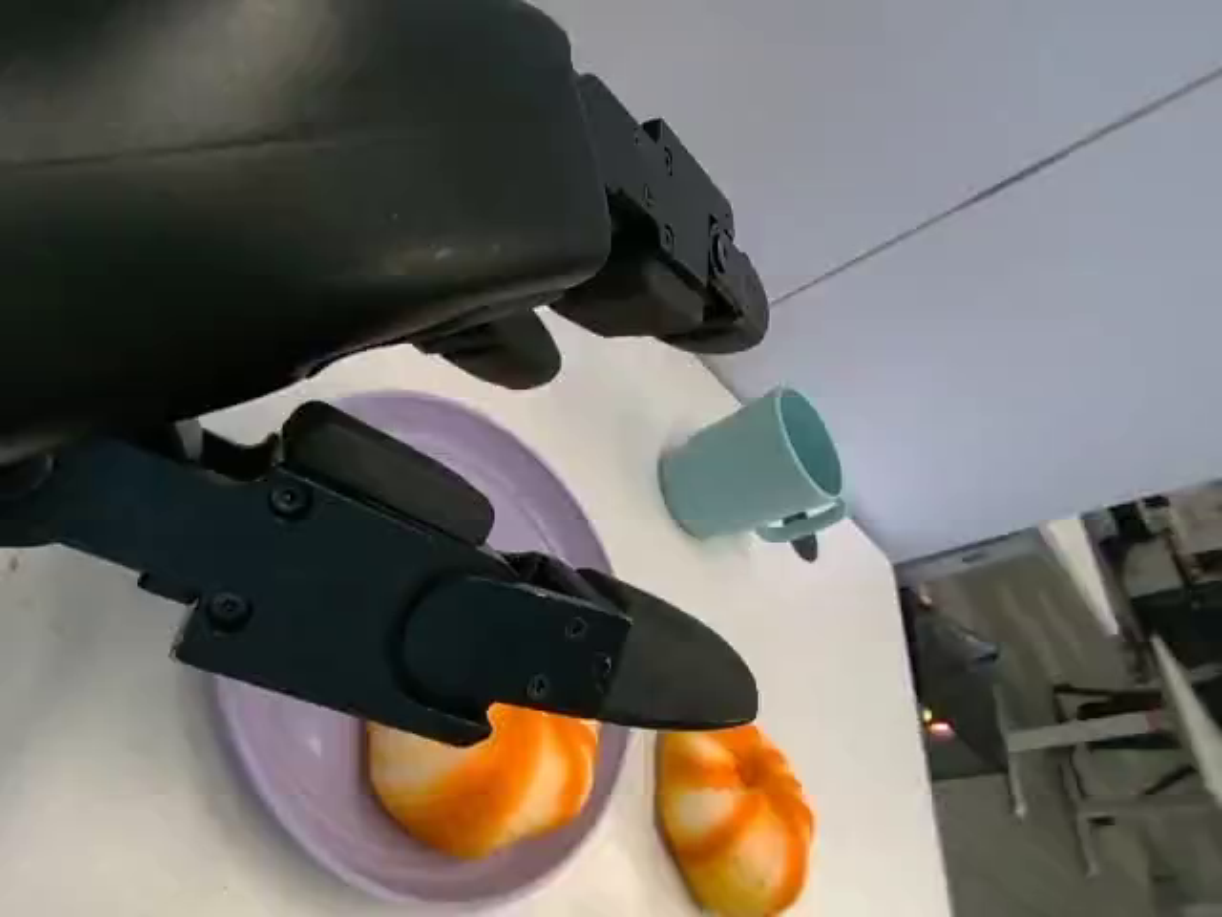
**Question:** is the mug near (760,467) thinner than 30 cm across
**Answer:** Yes

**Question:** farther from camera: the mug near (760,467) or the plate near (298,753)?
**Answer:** The mug

